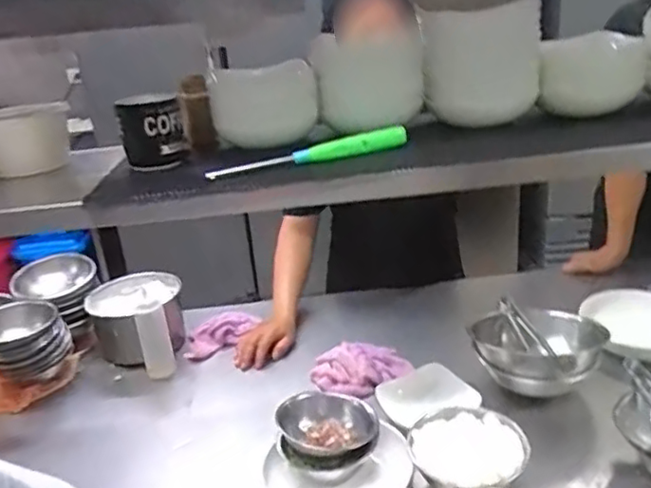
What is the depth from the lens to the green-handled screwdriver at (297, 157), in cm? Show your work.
Opposite edges: (205, 178), (408, 134)
True span across the line of sight ≈ 26.5 cm
Apparent span = √((408 - 205)² + (178 - 134)²) = 208 px
Focal length ≈ 630 px
Depth = focal length · true span / apparent span = 630 · 26.5 / 208 = 80.3 cm
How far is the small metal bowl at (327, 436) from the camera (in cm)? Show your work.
Opposite edges: (275, 424), (379, 424)
True span across the line of sight ≈ 16.2 cm
Apparent span = 379 - 275 = 104 px
Depth = focal length · true span / apparent span = 630 · 16.2 / 104 = 98.1 cm
